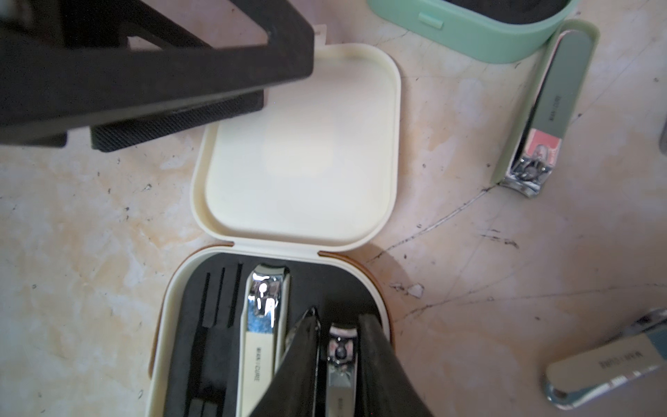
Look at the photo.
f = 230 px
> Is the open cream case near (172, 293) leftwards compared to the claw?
Yes
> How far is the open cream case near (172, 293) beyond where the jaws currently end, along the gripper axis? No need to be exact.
2 cm
